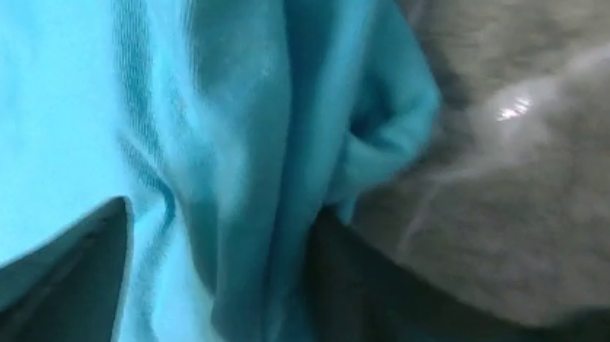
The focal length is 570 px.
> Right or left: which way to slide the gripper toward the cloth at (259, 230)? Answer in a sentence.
In the photo, the cloth at (259, 230) is found to the right of the gripper.
